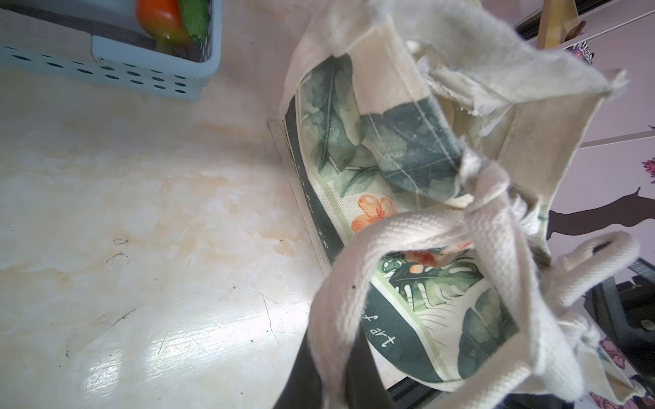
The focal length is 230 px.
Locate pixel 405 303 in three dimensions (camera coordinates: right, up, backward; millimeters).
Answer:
(63, -85, -193)

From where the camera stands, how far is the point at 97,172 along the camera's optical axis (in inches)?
7.31

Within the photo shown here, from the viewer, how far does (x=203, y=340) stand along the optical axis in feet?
0.73

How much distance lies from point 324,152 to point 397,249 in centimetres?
8.9

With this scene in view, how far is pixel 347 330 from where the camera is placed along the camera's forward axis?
7.1cm

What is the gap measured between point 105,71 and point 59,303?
0.17 m

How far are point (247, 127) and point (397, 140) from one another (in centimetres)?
20.6

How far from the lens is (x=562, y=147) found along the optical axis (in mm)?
143

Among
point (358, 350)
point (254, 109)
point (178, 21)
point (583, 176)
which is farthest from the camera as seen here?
point (583, 176)

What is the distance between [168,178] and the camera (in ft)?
0.69

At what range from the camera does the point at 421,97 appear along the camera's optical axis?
80 millimetres

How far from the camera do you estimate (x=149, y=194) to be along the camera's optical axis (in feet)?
0.67

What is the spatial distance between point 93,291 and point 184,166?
0.12 meters

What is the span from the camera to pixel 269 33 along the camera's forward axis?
27.2 cm

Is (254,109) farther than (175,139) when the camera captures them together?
Yes

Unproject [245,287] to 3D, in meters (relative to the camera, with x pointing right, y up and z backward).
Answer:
(-0.092, -0.093, -0.246)

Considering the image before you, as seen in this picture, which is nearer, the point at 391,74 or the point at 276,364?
the point at 391,74
